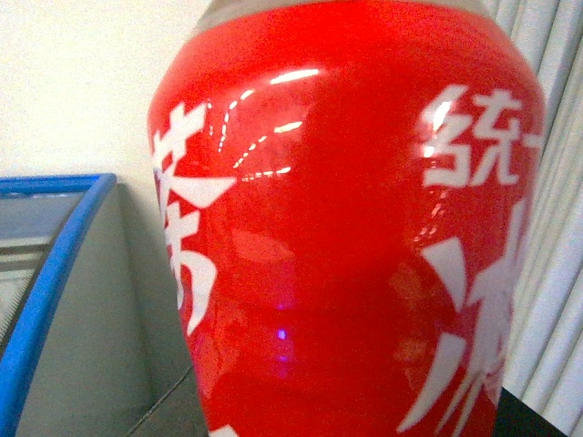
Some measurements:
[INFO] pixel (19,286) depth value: 46.0 centimeters.
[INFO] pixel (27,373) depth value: 37.6 centimeters.
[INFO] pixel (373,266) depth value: 7.4 centimeters.
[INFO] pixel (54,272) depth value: 48.2 centimeters.
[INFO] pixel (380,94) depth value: 7.5 centimeters.
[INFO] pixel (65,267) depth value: 50.1 centimeters.
